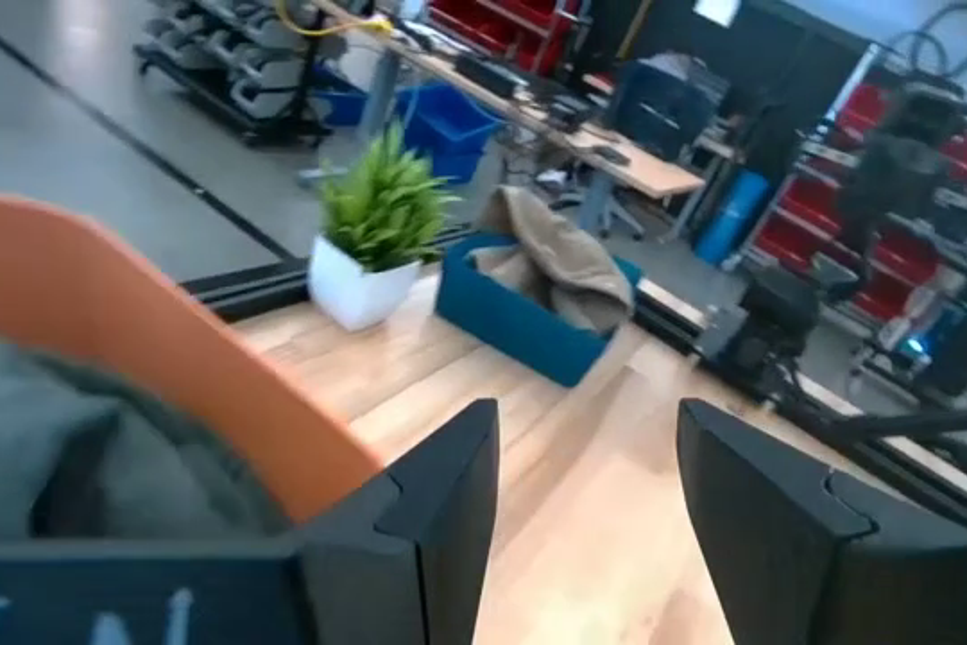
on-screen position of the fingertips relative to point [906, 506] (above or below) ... above
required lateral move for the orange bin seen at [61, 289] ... left
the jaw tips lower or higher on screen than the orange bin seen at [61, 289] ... lower
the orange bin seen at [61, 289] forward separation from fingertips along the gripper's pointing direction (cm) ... 18
